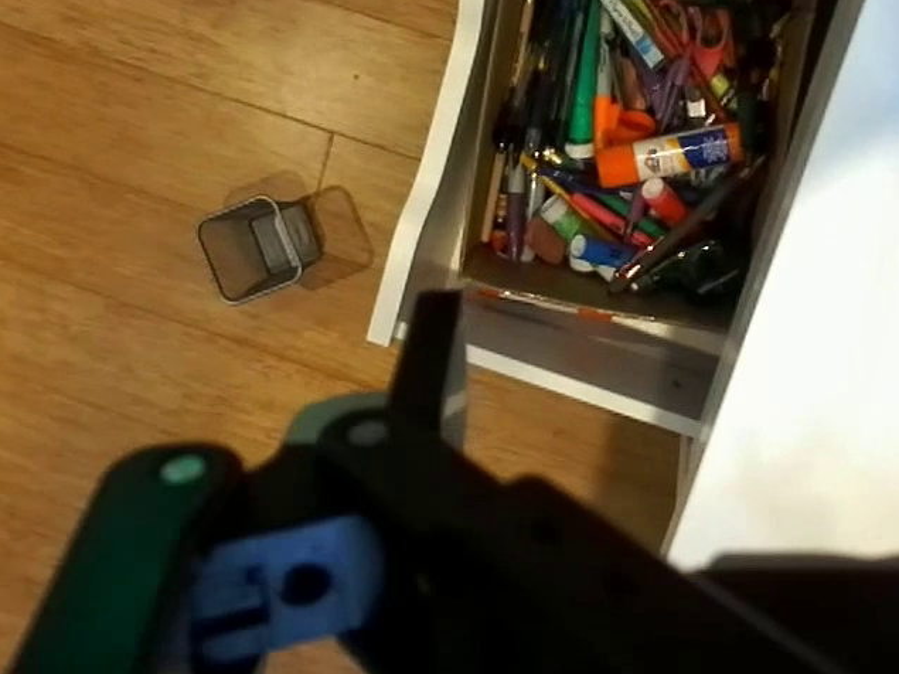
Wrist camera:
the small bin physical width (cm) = 12.3
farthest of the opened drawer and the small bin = small bin
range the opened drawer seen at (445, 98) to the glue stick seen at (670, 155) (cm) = 16.3
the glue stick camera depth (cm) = 73.1
